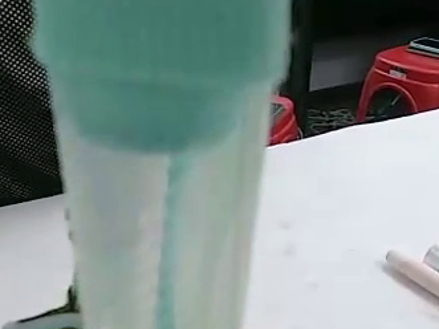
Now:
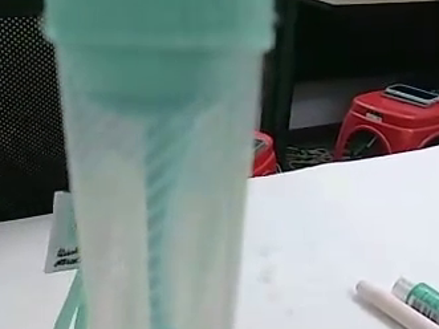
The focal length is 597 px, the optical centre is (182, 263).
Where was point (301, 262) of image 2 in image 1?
[325, 231]
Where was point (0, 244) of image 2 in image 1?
[14, 226]
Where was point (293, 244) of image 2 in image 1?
[316, 213]
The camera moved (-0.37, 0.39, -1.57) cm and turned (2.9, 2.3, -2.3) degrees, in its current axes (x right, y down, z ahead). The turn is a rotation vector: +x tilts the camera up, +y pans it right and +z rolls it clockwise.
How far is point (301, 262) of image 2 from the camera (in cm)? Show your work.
Same point in image 1: (325, 231)
Lens distortion: small
With the camera's turn undone = (325, 231) rotated by (-2.9, -2.3, 2.3) degrees = (300, 267)
Disparity in y = 267 - 262 = 5 px, too small to triangulate
Estimated depth ≈ 41.3 cm
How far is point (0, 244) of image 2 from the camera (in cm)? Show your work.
Same point in image 1: (14, 226)
Lens distortion: small
With the camera's turn undone = (14, 226) rotated by (-2.9, -2.3, 2.3) degrees = (-11, 249)
Disparity in x = -11 - 0 = -11 px
Pixels from centre = -11 - 182 = -193 px
Depth = (focal length * move right - pixels from centre * move ahead) / disparity = (597 * (-0.37) - (-193) * (-1.57)) / (-11) = (-220.89 - 303.01) / (-11) = -523.9 / (-11) = 47.6 cm
